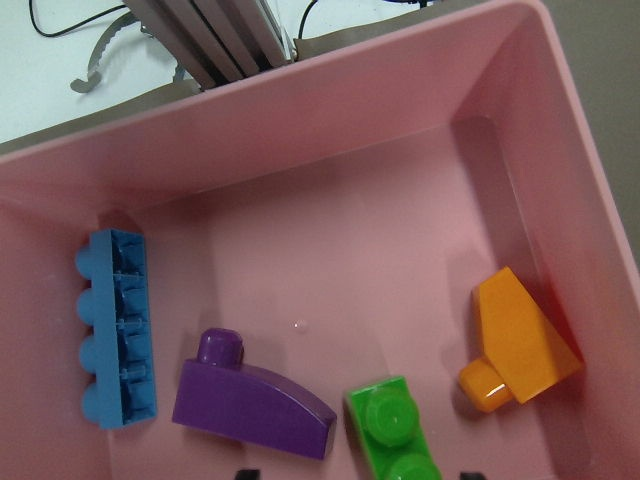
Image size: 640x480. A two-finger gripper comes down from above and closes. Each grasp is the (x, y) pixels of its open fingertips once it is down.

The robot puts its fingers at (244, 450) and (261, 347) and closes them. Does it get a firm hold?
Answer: Yes

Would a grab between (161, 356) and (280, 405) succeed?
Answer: No

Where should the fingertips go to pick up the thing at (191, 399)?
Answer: [[254, 450], [272, 351]]

